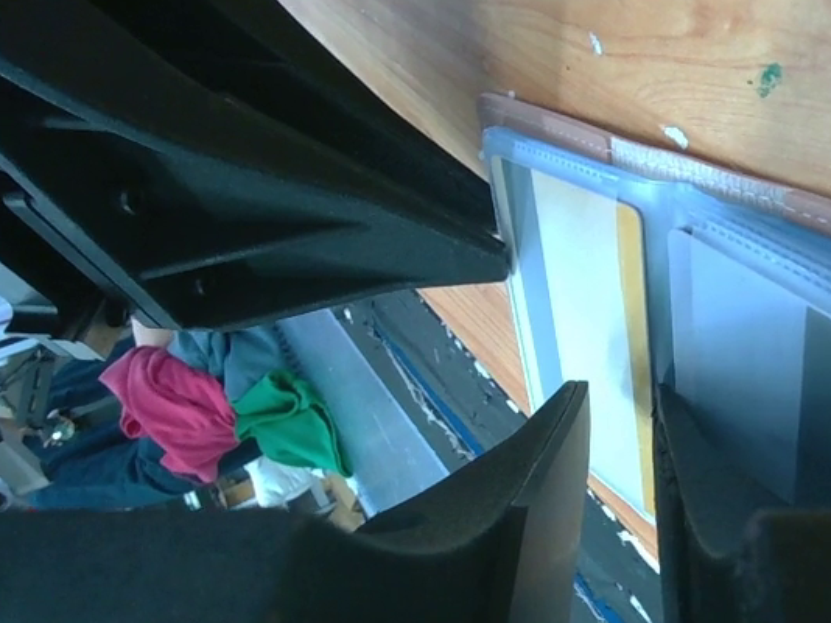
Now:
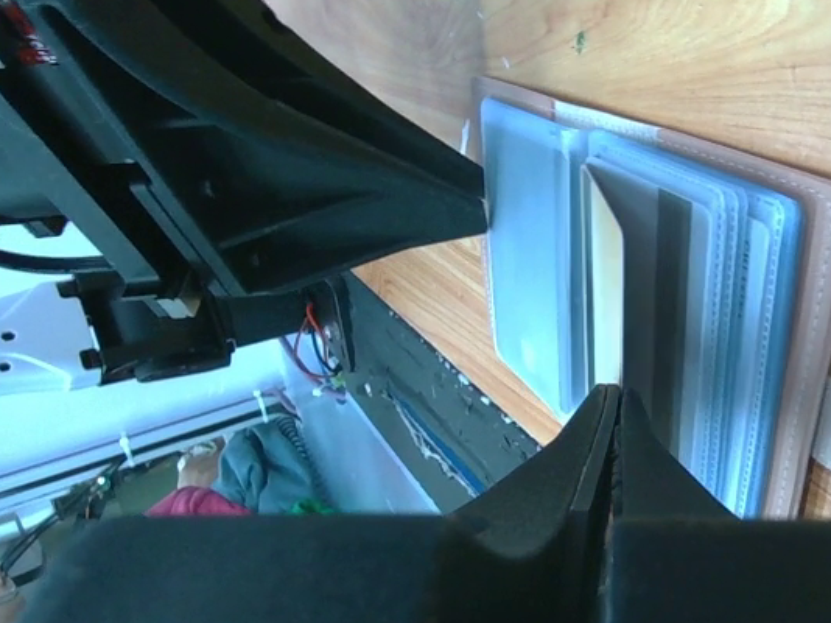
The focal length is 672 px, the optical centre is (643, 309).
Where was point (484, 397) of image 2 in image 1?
[511, 402]
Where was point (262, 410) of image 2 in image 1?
hidden
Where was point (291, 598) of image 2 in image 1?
on the gripper
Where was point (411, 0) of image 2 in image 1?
out of view
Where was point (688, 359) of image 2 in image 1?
out of view
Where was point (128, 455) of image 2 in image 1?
hidden
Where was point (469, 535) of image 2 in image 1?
on the gripper
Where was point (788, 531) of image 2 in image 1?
on the gripper
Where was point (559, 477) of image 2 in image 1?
on the gripper
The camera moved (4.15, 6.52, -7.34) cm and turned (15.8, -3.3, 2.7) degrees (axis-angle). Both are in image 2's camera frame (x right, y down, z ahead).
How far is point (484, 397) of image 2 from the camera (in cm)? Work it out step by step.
In image 1: (511, 402)
Lens distortion: small
With the camera's turn undone = (511, 402) rotated by (-15.8, 3.3, -2.7) degrees = (551, 608)
Parallax in y = 608 - 397 = 211 px
Pixels from centre = 608 - 309 = 299 px
Depth = (focal length * move down - pixels from centre * move ahead) / parallax = (672 * 6.52 - 299 * (-7.34)) / 211 = (4381.44 - (-2194.66)) / 211 = 6576.1 / 211 = 31.2 cm
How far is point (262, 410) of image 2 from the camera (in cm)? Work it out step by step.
In image 1: hidden, so can't triangulate
Estimated depth ≈ 85.2 cm
